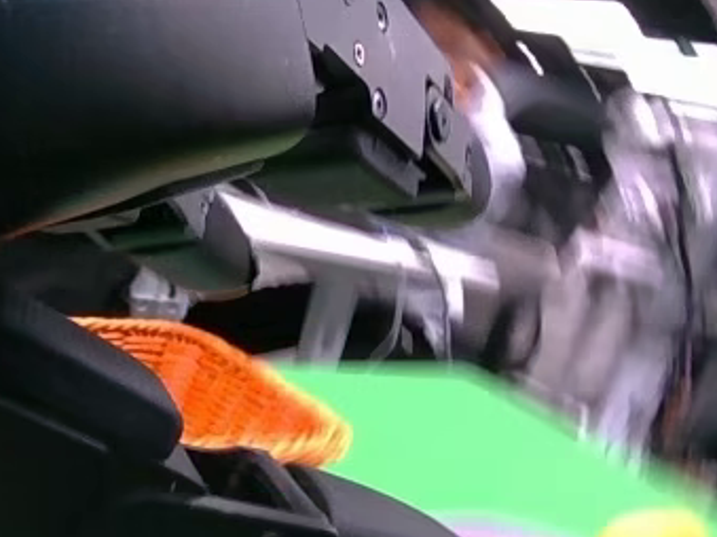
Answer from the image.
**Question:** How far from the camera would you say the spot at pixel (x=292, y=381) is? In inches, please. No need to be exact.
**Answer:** 29 inches

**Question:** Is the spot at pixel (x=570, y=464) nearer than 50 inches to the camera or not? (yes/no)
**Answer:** Yes

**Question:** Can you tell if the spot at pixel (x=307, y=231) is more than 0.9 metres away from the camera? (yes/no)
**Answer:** Yes

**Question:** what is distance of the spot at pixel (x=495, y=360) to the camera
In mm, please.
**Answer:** 2013 millimetres

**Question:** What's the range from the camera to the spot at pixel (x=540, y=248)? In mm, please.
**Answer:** 2181 millimetres

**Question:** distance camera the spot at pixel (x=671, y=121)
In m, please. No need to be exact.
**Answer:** 2.57 metres

